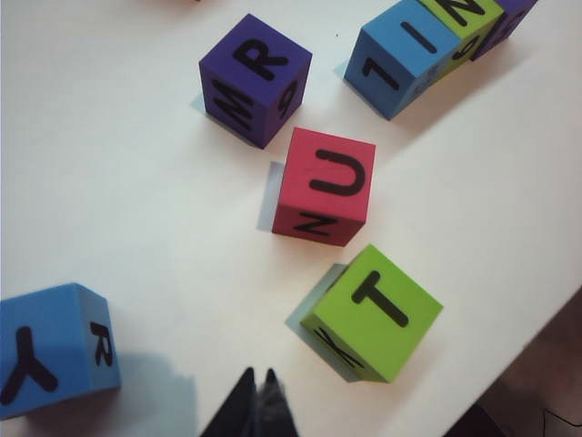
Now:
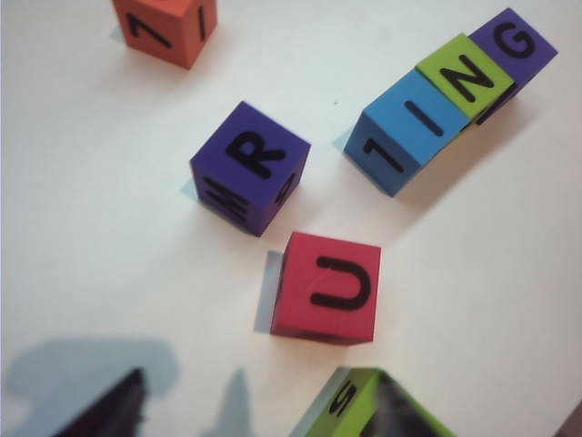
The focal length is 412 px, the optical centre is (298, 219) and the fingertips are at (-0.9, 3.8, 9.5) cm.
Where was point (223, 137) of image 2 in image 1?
[230, 42]
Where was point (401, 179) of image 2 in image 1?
[397, 99]
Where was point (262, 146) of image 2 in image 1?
[267, 52]
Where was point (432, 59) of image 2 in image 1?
out of view
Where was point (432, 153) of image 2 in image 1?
[426, 68]
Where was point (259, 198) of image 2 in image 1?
[263, 97]
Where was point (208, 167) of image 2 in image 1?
[216, 67]
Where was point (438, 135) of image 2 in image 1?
[432, 52]
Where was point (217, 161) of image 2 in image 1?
[225, 62]
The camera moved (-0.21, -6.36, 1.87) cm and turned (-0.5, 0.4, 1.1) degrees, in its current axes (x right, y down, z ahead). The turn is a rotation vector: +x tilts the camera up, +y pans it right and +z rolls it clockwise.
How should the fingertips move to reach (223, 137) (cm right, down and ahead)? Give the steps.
Same point in image 1: (230, 42)
Lens distortion: small
With the camera's turn undone = (230, 42) rotated by (0.5, -0.4, -1.1) degrees = (223, 39)
Disparity in y = 39 - 137 = -98 px
Pixels from centre = 39 - 219 = -180 px
Depth = (focal length × move down - pixels from centre × move ahead) / disparity = (412 × (-6.36) - (-180) × 1.87) / (-98) = (-2620.32 - (-336.6)) / (-98) = -2283.72 / (-98) = 23.3 cm
Right of the camera = (x - centre x) × depth / focal length = (223 - 298) × 23.3 / 412 = -4.2 cm
Down from the camera = (y - centre y) × depth / focal length = (137 - 219) × 23.3 / 412 = -4.6 cm
Offset = (right, down, depth) - fingertips = (-4.2, -4.6, 23.3) - (-0.9, 3.8, 9.5) = (-3.3, -8.4, 13.8) cm
Between the fingers? no
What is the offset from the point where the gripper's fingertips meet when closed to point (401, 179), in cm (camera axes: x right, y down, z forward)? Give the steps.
Same point in image 1: (397, 99)
Lens distortion: small
With the camera's turn undone = (397, 99) rotated by (0.5, -0.4, -1.1) degrees = (392, 93)
Disparity in y = 93 - 179 = -86 px
Pixels from centre = 93 - 219 = -126 px
Depth = (focal length × move down - pixels from centre × move ahead) / disparity = (412 × (-6.36) - (-126) × 1.87) / (-86) = (-2620.32 - (-235.62)) / (-86) = -2384.7 / (-86) = 27.7 cm
Right of the camera = (x - centre x) × depth / focal length = (401 - 298) × 27.7 / 412 = 6.9 cm
Down from the camera = (y - centre y) × depth / focal length = (179 - 219) × 27.7 / 412 = -2.7 cm
Offset = (right, down, depth) - fingertips = (6.9, -2.7, 27.7) - (-0.9, 3.8, 9.5) = (7.8, -6.5, 18.2) cm
Between the fingers? no
